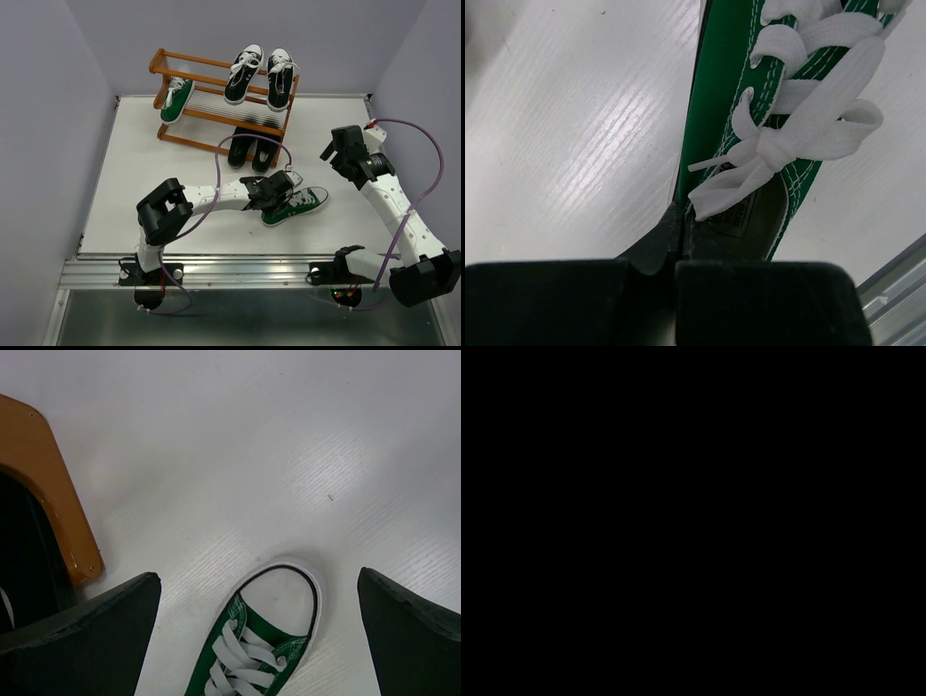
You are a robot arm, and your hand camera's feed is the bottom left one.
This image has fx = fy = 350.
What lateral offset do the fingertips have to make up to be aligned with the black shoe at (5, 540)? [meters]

0.224 meters to the left

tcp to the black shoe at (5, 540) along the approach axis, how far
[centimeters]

11.0 centimeters

